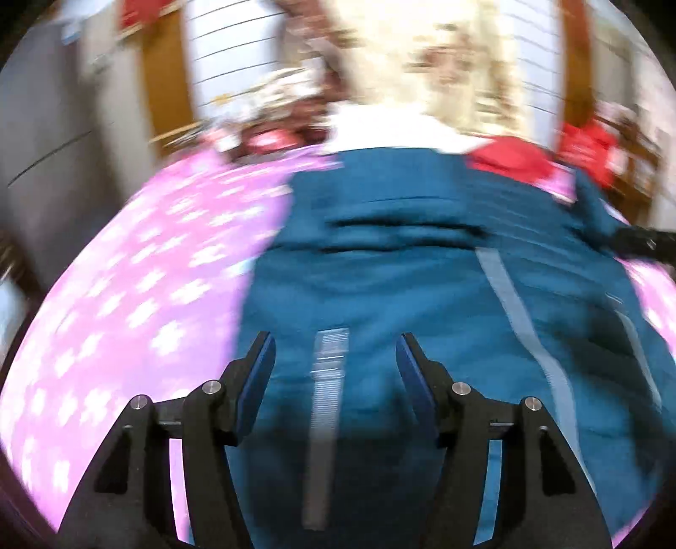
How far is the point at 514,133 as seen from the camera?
679 mm

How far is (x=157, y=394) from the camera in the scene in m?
0.190

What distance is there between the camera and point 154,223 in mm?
451

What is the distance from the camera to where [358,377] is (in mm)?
182

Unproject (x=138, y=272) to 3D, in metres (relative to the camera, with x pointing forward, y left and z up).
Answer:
(0.338, 0.322, 0.007)

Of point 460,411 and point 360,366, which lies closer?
point 460,411

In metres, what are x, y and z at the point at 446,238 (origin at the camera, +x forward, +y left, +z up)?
(0.285, -0.132, 0.045)

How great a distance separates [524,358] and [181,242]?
492 mm

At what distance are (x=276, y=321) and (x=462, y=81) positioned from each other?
41.15 inches

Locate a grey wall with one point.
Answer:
(51, 139)

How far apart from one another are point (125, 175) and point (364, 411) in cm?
171.3

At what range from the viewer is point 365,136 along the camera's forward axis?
610 millimetres

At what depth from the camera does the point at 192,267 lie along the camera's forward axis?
1.090ft

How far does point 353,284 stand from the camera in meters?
0.247

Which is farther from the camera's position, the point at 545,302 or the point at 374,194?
the point at 374,194

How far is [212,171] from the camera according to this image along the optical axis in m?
0.685

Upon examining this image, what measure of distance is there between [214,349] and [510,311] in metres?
0.293

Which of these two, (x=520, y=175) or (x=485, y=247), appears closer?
(x=485, y=247)
